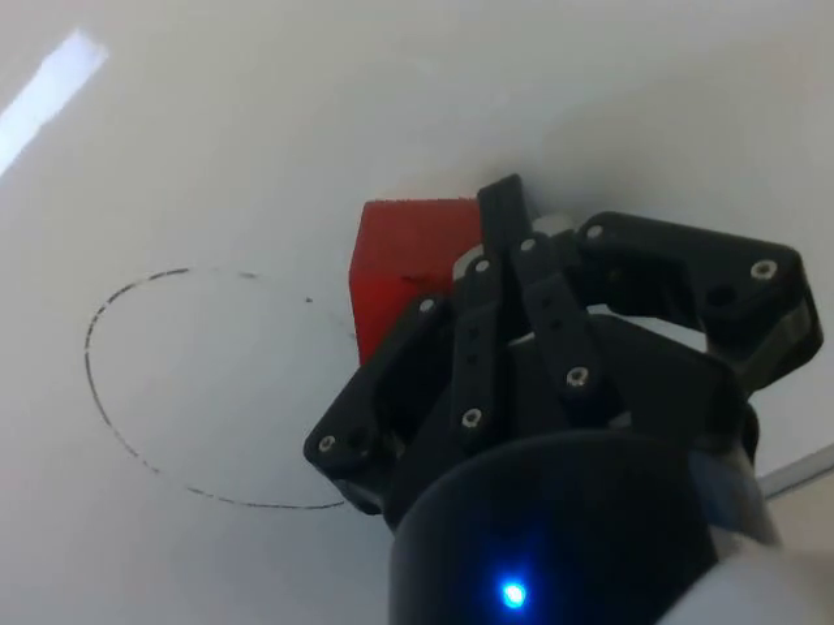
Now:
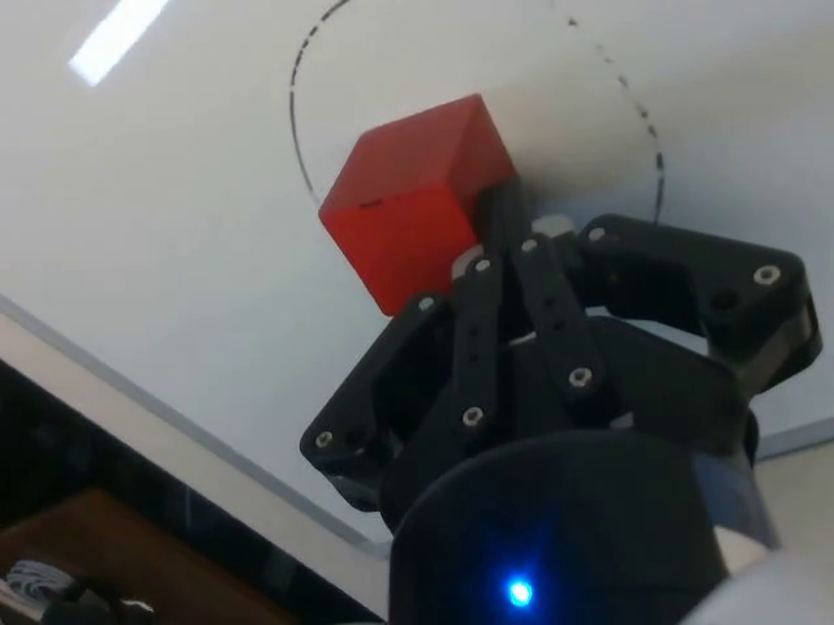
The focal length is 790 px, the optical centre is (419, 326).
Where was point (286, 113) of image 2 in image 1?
[80, 371]
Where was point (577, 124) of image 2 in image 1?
[323, 367]
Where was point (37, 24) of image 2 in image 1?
out of view
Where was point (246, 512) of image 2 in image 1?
out of view
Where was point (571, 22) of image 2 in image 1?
[304, 301]
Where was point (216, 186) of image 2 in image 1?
[20, 430]
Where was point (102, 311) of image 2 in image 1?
out of view
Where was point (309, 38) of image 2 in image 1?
[96, 316]
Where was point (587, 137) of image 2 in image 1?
[332, 375]
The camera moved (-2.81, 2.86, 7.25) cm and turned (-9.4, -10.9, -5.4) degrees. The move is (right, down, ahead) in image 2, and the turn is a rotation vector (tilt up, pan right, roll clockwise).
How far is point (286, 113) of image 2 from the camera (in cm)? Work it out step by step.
Same point in image 1: (80, 371)
Lens distortion: small
Corrected for the turn = (80, 371) rotated by (9.4, 10.9, 5.4) degrees = (248, 218)
Shift in y = 218 - 113 = 105 px
Pixels from centre = 218 - 326 = -108 px
Depth = (focal length · move down - pixels from centre · move ahead) / shift = (790 · 2.86 - (-108) · 7.25) / 105 = (2259.4 - (-783)) / 105 = 3042.4 / 105 = 29.0 cm
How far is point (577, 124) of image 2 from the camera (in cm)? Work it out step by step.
Same point in image 1: (323, 367)
Lens distortion: small
Corrected for the turn = (323, 367) rotated by (9.4, 10.9, 5.4) degrees = (477, 235)
Shift in y = 235 - 124 = 111 px
Pixels from centre = 235 - 326 = -91 px
Depth = (focal length · move down - pixels from centre · move ahead) / shift = (790 · 2.86 - (-91) · 7.25) / 111 = (2259.4 - (-659.75)) / 111 = 2919.15 / 111 = 26.3 cm
